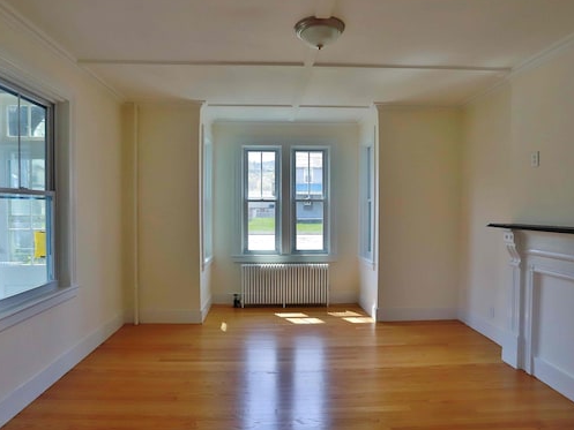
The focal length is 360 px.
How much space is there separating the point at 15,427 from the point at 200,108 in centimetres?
328

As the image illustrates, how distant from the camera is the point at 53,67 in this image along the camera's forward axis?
276cm

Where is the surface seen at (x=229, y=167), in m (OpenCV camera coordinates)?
(-0.81, -0.66, 5.07)

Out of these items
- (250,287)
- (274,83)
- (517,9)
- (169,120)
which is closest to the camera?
(517,9)

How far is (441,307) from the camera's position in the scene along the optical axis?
4.39 m

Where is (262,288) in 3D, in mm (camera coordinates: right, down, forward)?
(-333, 1010, 4955)

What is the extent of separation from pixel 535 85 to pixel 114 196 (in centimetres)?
409

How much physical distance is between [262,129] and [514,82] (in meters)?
2.97

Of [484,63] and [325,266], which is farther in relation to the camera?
[325,266]

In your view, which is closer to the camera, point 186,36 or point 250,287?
point 186,36

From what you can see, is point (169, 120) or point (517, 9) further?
point (169, 120)

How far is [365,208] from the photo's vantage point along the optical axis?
4.98m

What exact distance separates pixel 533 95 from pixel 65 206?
394 centimetres

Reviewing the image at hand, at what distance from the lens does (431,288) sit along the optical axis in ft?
14.3

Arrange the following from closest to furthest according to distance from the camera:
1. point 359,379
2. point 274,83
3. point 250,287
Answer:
point 359,379 < point 274,83 < point 250,287

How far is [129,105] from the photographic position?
13.6 ft

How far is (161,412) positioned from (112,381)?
675 mm

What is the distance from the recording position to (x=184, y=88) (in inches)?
144

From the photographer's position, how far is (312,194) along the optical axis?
5.17m

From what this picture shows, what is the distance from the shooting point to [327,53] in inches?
112

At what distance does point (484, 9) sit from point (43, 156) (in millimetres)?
3285

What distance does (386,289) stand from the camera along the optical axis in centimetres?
433

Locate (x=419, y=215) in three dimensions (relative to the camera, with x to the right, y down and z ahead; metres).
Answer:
(1.57, 0.00, 4.34)
